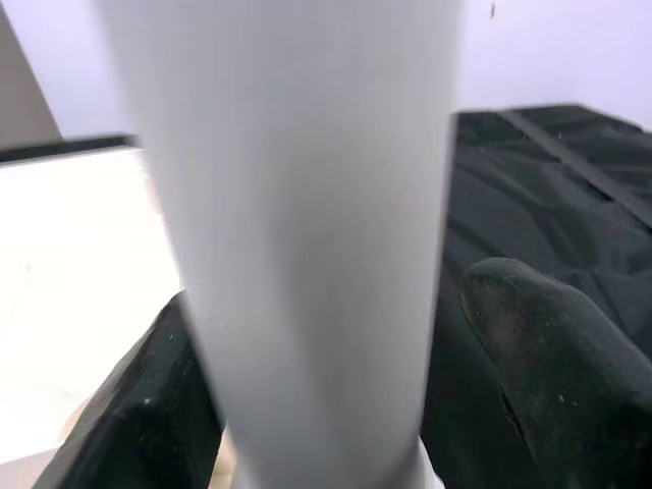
Where along the depth axis is the spot at x=209, y=419, counting from the camera? Answer in a sentence.
Answer:
In camera coordinates, the spot at x=209, y=419 has a depth of 2.5 inches.
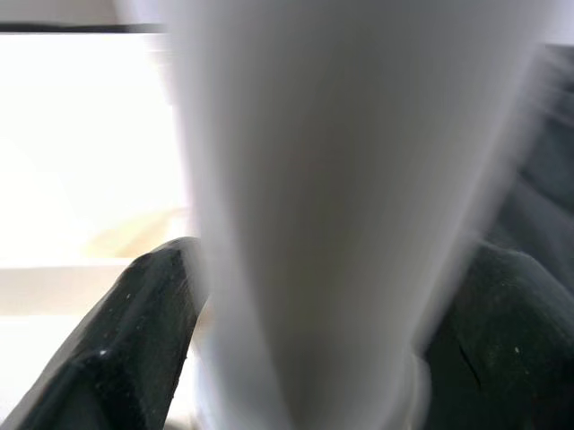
Where along the depth axis is the leg seen at x=305, y=178, counting from the camera? Answer in a sentence.
Answer:
In camera coordinates, the leg seen at x=305, y=178 has a depth of 2.2 inches.
